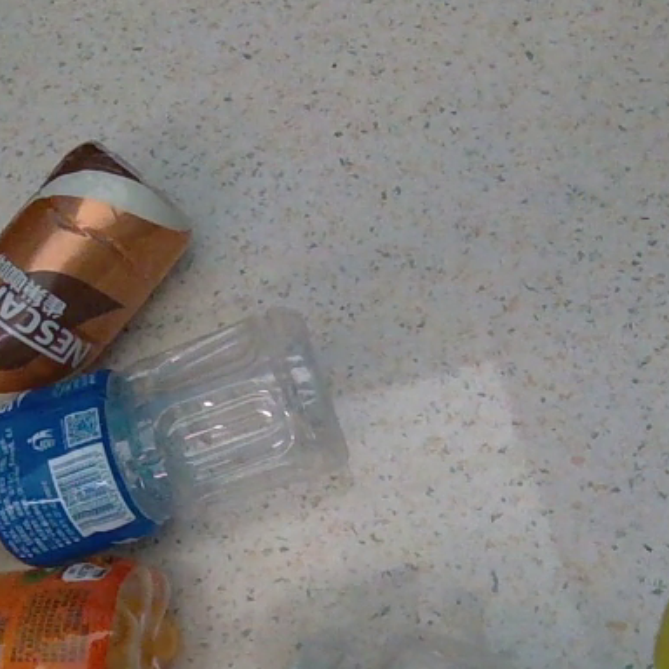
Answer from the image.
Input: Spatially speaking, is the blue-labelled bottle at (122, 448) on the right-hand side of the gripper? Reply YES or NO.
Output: NO
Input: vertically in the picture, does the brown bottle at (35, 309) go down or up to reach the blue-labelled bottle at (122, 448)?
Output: Down
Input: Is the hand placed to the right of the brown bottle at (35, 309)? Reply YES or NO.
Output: YES
